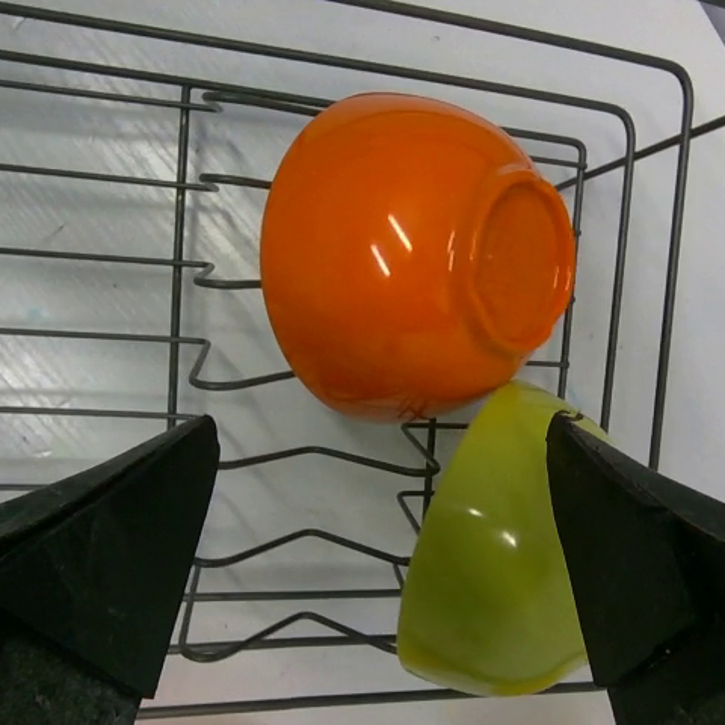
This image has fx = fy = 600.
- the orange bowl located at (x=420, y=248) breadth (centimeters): 9.8
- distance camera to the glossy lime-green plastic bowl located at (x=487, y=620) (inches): 6.8
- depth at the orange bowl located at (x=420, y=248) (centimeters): 16.6
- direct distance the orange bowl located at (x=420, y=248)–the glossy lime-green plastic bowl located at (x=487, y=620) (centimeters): 10.9
